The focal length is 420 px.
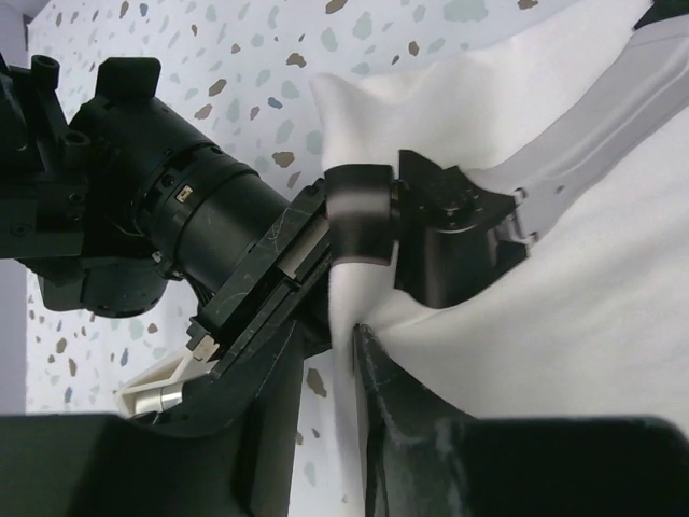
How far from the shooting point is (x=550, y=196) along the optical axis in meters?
0.180

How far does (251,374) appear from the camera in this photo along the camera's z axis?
0.311 ft

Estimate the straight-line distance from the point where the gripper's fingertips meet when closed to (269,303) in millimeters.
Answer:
31

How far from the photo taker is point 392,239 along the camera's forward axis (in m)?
0.168

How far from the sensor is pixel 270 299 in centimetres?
16.6

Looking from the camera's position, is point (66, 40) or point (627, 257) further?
point (66, 40)

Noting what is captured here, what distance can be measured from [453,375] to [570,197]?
0.091m

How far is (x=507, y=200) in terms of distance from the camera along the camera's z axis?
18.4 centimetres

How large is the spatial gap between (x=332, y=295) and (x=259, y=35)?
257 millimetres

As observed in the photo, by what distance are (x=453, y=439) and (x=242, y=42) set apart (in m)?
0.369

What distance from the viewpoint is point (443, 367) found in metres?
0.183

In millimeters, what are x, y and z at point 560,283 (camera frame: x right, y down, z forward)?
(88, 9, 176)

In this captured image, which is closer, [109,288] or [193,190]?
[193,190]

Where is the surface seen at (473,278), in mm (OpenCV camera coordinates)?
(53, 7, 182)

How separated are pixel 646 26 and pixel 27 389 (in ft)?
1.894

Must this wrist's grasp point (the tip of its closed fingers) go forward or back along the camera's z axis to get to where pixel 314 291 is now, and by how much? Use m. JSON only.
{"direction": "forward", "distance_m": 0.025}

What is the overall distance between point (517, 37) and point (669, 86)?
74 mm

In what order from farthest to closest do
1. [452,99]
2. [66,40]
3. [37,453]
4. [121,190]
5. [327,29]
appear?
1. [66,40]
2. [327,29]
3. [452,99]
4. [121,190]
5. [37,453]

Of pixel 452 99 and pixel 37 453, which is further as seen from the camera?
pixel 452 99

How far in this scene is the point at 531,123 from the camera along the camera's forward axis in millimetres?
195

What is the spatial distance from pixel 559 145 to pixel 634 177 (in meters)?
0.032

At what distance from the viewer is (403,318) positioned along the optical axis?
183 millimetres

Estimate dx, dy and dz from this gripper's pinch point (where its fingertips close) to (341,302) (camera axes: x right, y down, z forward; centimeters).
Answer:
(0.4, -0.9, 1.4)

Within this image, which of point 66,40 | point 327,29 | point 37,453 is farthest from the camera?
point 66,40

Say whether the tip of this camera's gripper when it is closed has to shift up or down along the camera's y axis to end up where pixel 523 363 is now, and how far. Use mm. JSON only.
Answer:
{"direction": "down", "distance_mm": 19}

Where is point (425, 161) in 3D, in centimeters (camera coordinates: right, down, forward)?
(3.5, -4.7, 19.5)

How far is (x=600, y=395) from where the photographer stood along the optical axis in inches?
6.61
